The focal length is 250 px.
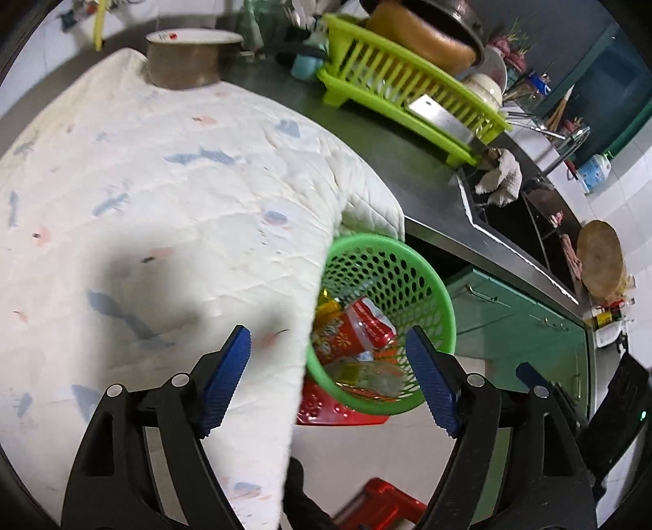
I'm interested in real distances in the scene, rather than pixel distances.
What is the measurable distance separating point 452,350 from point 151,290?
0.407 meters

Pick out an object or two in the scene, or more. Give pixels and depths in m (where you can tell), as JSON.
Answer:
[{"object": "red can", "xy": [373, 324], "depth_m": 0.460}, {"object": "metal pot", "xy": [186, 61]}, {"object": "yellow wrapper", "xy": [328, 304], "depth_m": 0.455}]

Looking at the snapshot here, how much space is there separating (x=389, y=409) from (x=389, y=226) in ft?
0.843

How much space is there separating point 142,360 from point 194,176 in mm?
196

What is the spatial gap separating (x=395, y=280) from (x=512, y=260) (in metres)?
0.285

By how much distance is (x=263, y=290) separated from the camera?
21.8 centimetres

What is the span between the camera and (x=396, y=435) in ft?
3.054

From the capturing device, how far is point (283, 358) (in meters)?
0.199

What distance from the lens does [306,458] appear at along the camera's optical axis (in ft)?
2.513

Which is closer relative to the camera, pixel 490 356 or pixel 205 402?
pixel 205 402

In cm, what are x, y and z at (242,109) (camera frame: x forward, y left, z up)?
(31.8, 13.1, 23.6)

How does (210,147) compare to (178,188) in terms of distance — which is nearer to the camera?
(178,188)

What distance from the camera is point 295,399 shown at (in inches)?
7.54

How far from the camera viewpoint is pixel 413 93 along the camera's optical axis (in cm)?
36.9

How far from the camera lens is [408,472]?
2.790ft

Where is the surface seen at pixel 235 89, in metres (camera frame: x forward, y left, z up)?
(0.343, 0.163, 0.306)

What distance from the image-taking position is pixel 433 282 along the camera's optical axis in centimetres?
40.7
